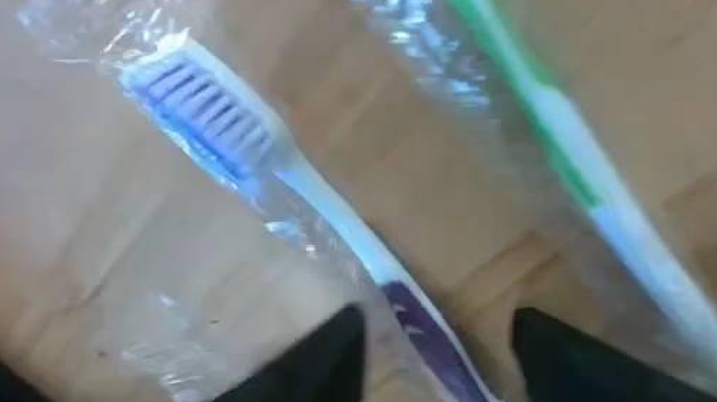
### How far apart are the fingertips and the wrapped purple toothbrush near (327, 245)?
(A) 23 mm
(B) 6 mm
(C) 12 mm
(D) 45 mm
D

